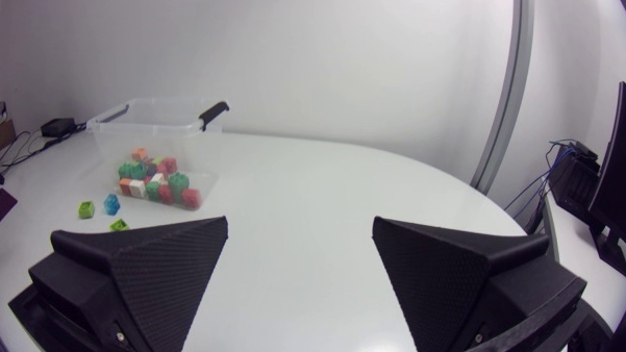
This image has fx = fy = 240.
estimated 3D distance, pixel (281, 187) to pixel (420, 218)	311 mm.
more remote of pixel (420, 218) and pixel (284, 63)	Pixel (284, 63).
range to pixel (491, 166)	555 mm.
pixel (281, 187) depth	519 mm.
distance between pixel (284, 63) and pixel (491, 166)	695 mm.
closer to camera (pixel (293, 140) vs pixel (211, 268))	Pixel (211, 268).
distance pixel (211, 268) to pixel (182, 277)	23 mm.
